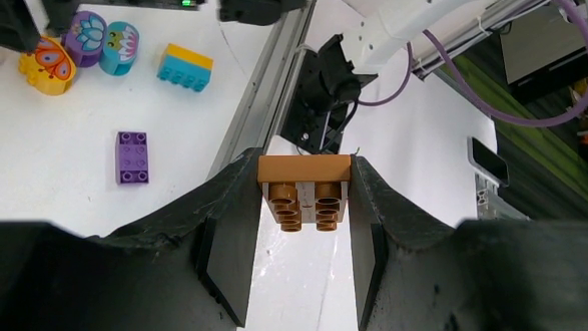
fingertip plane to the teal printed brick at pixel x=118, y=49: 28 cm.
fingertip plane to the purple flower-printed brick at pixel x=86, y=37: 28 cm.
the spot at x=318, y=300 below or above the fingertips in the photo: Below.
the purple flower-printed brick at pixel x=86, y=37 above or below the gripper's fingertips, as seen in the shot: Above.
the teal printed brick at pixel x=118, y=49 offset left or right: Left: 24 cm.
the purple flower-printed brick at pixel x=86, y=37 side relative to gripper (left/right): Left.
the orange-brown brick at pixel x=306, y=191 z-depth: 14 cm.
